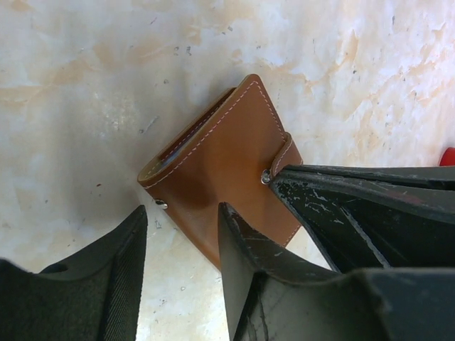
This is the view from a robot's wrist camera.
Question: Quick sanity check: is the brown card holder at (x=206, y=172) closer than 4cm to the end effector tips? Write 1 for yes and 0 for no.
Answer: 1

